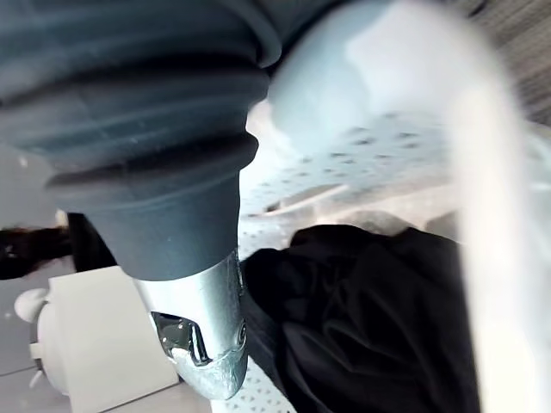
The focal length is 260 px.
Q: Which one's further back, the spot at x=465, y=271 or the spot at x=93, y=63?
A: spot at x=465, y=271
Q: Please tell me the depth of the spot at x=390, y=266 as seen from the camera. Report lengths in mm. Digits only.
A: 134
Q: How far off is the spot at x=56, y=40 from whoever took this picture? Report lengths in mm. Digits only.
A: 37
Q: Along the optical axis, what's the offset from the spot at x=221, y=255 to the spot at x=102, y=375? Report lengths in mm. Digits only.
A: 307
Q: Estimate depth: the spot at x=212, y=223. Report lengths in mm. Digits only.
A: 70
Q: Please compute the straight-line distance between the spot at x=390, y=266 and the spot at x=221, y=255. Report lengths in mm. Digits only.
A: 96
